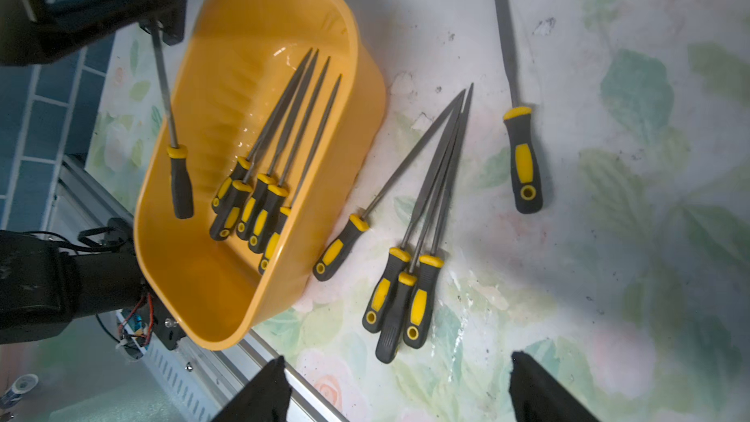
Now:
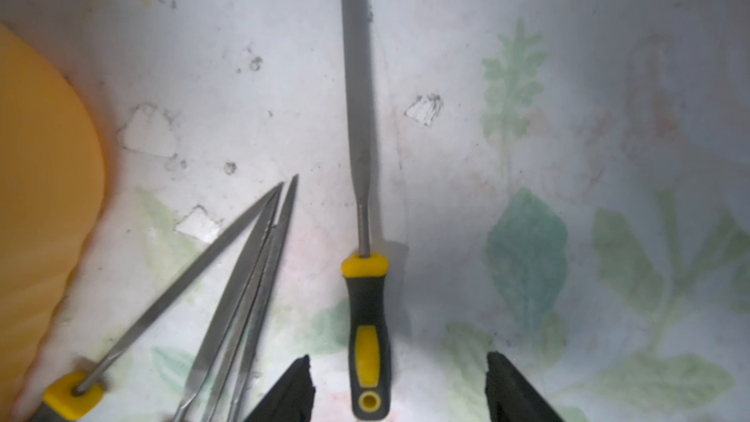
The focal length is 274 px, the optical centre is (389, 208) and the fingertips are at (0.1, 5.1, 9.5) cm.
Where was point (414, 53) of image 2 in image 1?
[534, 2]
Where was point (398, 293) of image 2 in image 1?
[539, 136]
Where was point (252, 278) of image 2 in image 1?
[450, 142]
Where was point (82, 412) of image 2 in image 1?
[364, 229]
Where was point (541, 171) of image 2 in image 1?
[633, 35]
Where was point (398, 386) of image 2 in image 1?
[547, 203]
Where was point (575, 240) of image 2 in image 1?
[674, 71]
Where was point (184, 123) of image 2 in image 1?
[417, 75]
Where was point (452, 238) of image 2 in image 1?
[574, 93]
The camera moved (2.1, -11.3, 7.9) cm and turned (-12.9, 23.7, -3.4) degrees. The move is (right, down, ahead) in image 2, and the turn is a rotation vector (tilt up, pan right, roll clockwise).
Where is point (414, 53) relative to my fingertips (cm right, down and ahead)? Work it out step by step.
In image 1: (534, 2)
Lens distortion: small, but non-square pixels can throw off triangulation
Depth ~ 9.5 cm
Right of the camera ~ 0.9 cm
Down from the camera ~ -5.0 cm
Offset = (right, down, depth) - fingertips = (0.9, -5.0, 9.5) - (0.1, 5.1, 9.5) = (0.8, -10.1, 0.0) cm
Between the fingers? no
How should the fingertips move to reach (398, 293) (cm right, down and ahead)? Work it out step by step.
In image 1: (539, 136)
Lens distortion: small
With the camera's turn undone = (539, 136) rotated by (12.9, -23.7, 3.4) degrees = (424, 84)
Parallax in y = 84 - 293 = -209 px
Pixels from centre = 84 - 208 = -124 px
Depth = (focal length * move down - pixels from centre * move ahead) / parallax = (274 * (-11.3) - (-124) * 7.9) / (-209) = (-3096.2 - (-979.6)) / (-209) = -2116.6 / (-209) = 10.1 cm
Right of the camera ~ 0.3 cm
Down from the camera ~ 2.9 cm
Offset = (right, down, depth) - fingertips = (0.3, 2.9, 10.1) - (0.1, 5.1, 9.5) = (0.2, -2.2, 0.6) cm
Between the fingers? maybe
